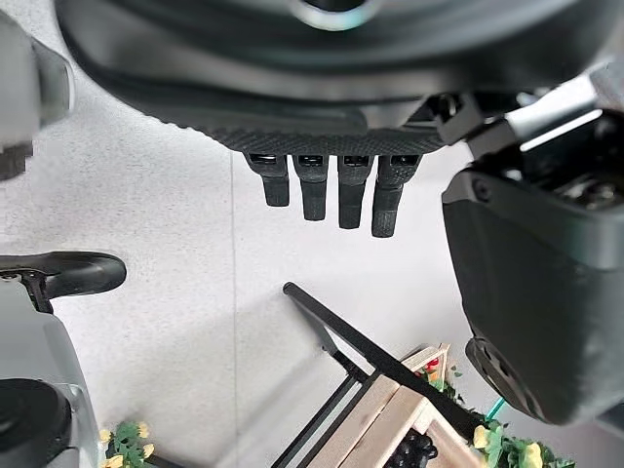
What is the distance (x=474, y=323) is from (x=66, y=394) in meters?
0.287

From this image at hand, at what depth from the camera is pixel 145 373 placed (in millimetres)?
533

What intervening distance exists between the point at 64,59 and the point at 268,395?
29.32 inches

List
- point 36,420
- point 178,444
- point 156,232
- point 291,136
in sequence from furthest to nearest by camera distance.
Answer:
point 178,444, point 156,232, point 36,420, point 291,136

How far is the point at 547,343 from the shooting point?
6.2 cm

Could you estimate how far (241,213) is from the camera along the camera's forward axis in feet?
1.837

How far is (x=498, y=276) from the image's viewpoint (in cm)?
6.4

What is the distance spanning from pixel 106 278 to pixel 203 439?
1.450 ft

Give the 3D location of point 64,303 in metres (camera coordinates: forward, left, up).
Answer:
(0.440, 0.393, -0.088)

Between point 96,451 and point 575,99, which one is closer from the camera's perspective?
point 575,99

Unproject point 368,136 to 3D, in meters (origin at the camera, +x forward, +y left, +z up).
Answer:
(0.068, -0.009, 0.025)

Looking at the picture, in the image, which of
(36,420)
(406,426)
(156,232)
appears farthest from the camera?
(156,232)

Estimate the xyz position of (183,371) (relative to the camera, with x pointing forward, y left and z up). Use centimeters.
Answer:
(58.1, 28.2, -24.9)

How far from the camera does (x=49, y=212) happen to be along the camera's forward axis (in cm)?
40.1

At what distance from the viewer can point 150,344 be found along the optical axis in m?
0.526

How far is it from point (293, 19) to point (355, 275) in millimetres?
794

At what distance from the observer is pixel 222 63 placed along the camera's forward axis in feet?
0.154

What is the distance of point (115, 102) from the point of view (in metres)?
0.405

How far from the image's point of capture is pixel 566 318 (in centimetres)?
5.5

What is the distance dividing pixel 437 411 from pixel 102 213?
0.546 m

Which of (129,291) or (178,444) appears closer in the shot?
(129,291)

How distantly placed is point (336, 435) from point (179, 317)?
1.115ft
